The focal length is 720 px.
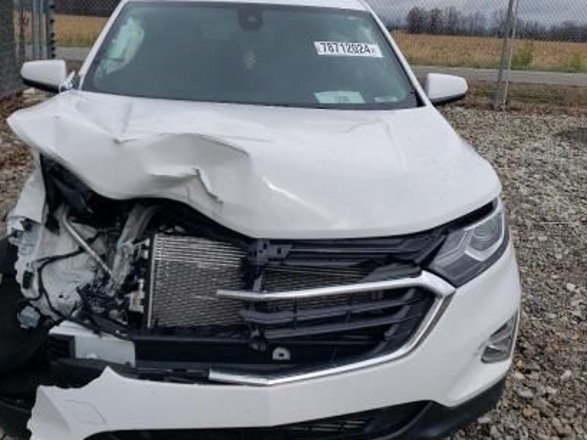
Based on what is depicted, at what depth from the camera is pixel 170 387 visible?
2.10 metres

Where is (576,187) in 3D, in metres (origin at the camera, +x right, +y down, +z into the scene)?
(2.68, -0.31, 7.00)

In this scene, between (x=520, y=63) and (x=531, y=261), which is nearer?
(x=531, y=261)

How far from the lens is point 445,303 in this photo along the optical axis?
2296mm

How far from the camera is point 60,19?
12.1 m

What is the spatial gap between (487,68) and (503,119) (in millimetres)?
4003

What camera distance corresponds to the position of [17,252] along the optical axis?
9.01 ft

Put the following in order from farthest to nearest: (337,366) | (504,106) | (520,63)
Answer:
(520,63)
(504,106)
(337,366)

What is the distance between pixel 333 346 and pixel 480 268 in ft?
1.89

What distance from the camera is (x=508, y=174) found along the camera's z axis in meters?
7.36

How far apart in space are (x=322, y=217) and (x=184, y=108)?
3.97 feet

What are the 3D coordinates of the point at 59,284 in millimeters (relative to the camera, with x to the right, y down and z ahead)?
(-802, 221, 2415)

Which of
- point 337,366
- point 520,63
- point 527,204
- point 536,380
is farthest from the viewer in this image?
point 520,63

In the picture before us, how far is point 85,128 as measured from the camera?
8.25 ft

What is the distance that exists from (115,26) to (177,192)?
2016 mm

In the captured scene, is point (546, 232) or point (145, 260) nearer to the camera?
point (145, 260)

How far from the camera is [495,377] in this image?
251 centimetres

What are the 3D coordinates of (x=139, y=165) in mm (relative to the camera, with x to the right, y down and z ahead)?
(-498, -177, 2297)

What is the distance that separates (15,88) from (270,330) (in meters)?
9.32

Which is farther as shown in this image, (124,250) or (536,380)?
(536,380)

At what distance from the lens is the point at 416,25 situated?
1242cm

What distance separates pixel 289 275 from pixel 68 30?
1166cm

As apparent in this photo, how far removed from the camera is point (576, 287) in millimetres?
4621
